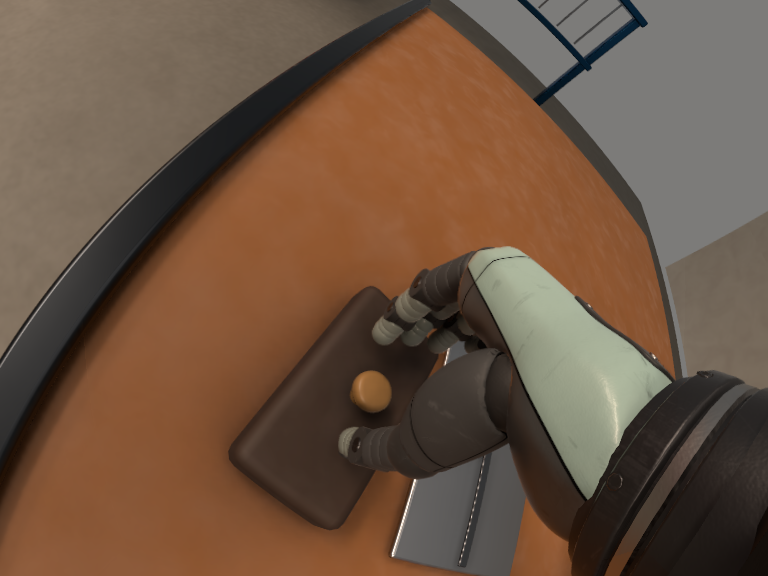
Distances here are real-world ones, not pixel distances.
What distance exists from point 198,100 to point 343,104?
1.30 meters

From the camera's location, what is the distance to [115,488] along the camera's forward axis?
136 millimetres

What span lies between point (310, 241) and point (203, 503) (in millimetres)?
181

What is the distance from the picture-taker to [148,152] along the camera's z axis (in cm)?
108.6

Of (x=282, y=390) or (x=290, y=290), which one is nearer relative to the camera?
(x=282, y=390)

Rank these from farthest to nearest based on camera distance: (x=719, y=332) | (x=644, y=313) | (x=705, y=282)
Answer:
1. (x=705, y=282)
2. (x=719, y=332)
3. (x=644, y=313)

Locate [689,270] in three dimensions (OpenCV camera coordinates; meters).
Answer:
(4.511, -0.258, 4.414)

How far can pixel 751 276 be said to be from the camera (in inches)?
133.45

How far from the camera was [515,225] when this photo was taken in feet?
1.46

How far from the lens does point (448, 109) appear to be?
0.48 metres

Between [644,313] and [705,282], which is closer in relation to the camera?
[644,313]

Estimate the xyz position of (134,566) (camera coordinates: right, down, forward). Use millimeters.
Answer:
(-121, 135, 123)

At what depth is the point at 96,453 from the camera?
0.451 ft

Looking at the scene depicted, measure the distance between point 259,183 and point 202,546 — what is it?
0.764 feet

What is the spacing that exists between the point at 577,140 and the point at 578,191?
4.68 m

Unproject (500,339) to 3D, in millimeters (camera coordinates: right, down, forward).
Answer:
(32, 14, 101)

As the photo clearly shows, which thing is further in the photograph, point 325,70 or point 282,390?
point 325,70

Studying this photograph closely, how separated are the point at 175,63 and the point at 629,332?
1.83 meters

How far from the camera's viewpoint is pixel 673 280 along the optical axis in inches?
181.65

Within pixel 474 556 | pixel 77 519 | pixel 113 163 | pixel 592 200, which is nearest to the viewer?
pixel 77 519

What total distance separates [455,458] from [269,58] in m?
2.03

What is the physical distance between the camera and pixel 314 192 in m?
0.28

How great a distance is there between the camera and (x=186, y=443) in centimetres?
16.7
